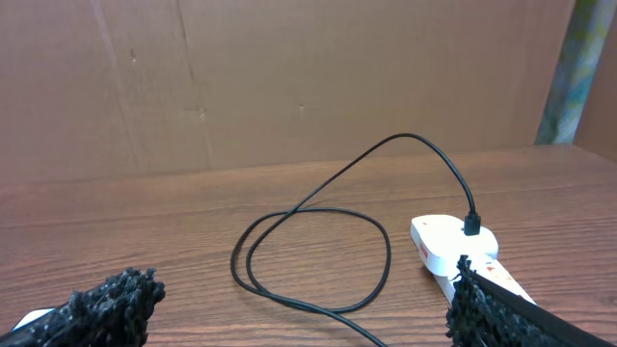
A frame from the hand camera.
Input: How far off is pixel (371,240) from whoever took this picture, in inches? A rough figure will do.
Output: 16 in
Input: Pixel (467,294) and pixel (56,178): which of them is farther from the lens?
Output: pixel (56,178)
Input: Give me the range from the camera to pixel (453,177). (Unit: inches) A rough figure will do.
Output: 21 in
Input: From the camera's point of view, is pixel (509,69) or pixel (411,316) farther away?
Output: pixel (509,69)
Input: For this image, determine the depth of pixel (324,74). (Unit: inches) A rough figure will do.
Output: 23 in
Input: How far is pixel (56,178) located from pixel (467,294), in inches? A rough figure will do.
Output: 31 in
